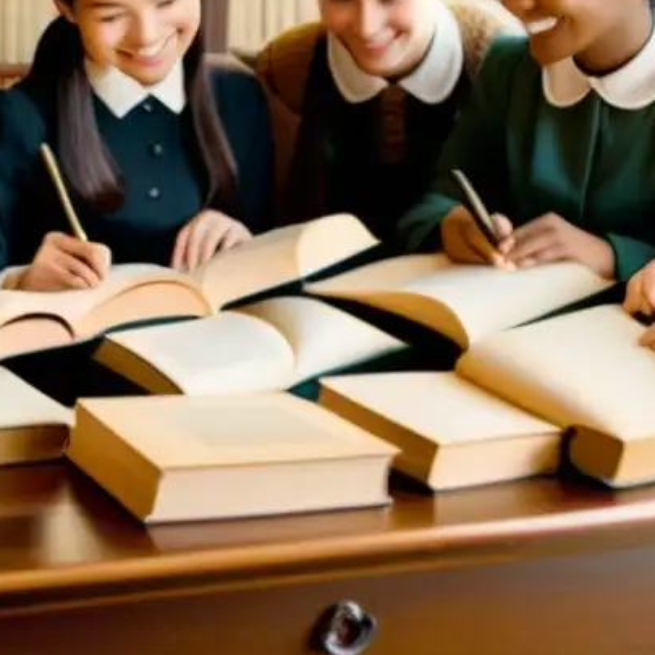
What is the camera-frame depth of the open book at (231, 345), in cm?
181.0
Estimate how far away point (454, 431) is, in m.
1.555
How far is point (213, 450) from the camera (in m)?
1.466
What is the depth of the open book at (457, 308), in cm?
194.9
